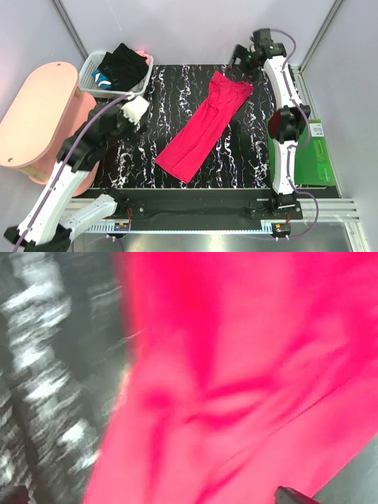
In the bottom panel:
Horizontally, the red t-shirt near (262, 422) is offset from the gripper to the right.
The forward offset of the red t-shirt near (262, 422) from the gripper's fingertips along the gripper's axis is 12.9 centimeters.
